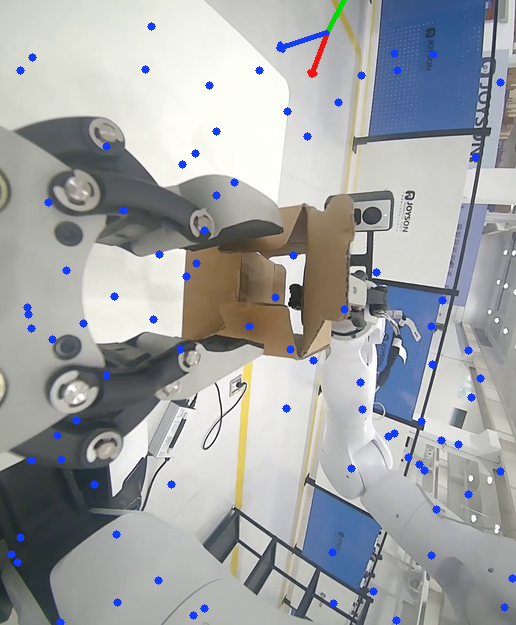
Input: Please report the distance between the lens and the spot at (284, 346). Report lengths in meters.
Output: The distance from the camera to the spot at (284, 346) is 0.13 metres.
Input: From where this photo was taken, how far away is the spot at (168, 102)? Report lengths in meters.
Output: Relative to the camera, the spot at (168, 102) sits at a depth of 0.33 metres.
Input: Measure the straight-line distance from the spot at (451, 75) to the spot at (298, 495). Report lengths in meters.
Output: The distance of the spot at (451, 75) from the spot at (298, 495) is about 4.86 metres.
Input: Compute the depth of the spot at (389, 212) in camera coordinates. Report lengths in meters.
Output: The distance between the lens and the spot at (389, 212) is 0.25 metres.
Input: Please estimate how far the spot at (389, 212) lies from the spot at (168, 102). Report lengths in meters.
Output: The distance of the spot at (389, 212) from the spot at (168, 102) is about 0.32 metres.
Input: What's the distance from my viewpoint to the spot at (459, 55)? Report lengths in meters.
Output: In camera coordinates, the spot at (459, 55) has a depth of 1.96 metres.
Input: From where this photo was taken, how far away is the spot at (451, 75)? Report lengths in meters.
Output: From the viewpoint of this photo, the spot at (451, 75) is 2.03 metres away.
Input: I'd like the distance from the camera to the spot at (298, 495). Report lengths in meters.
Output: The scene depth at the spot at (298, 495) is 3.57 metres.
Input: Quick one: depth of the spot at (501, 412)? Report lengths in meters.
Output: The spot at (501, 412) is at a depth of 4.43 metres.
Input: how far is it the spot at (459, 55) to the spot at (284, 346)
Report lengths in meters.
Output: The 3D distance between the spot at (459, 55) and the spot at (284, 346) comes to 3.38 metres.
